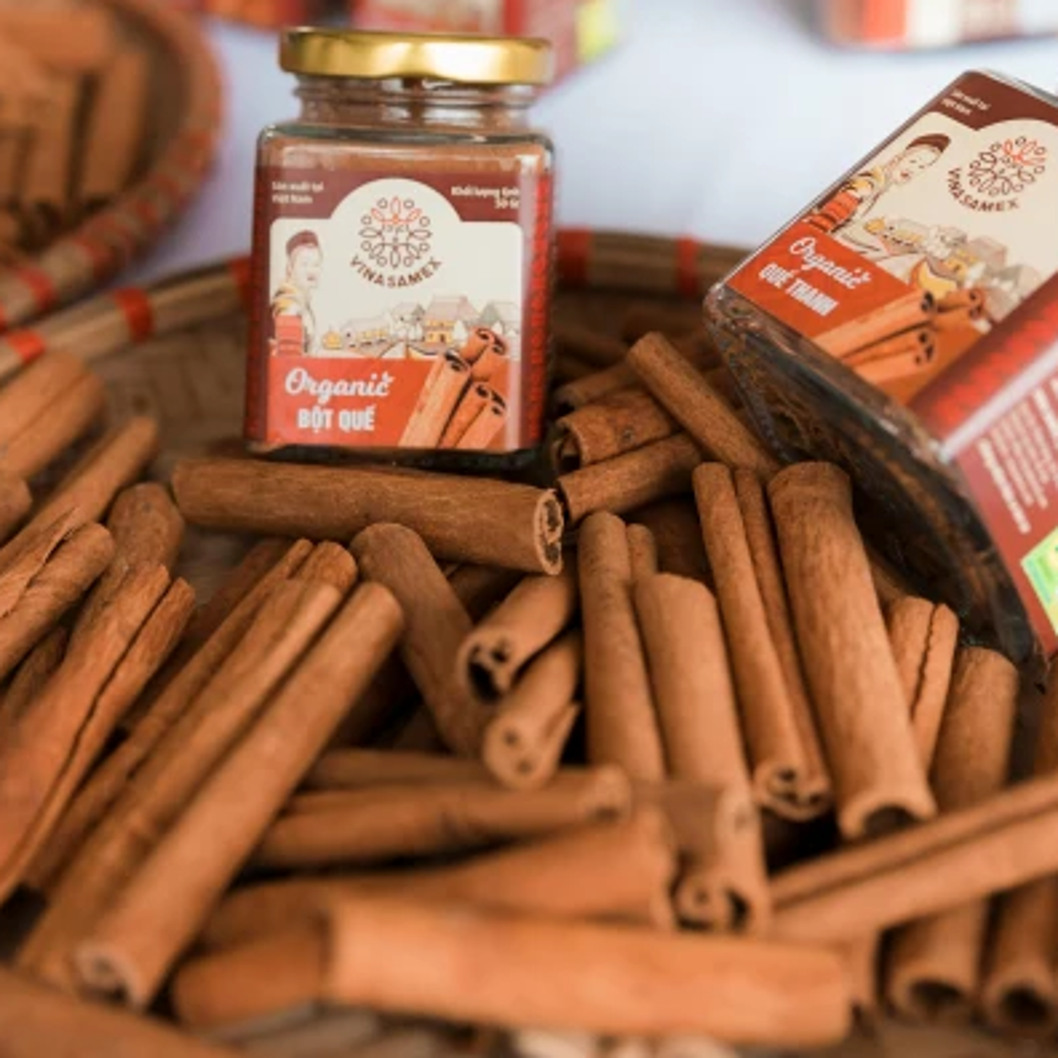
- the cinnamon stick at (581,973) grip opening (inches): 0.6
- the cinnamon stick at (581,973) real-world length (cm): 7.5
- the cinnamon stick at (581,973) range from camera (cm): 46.3
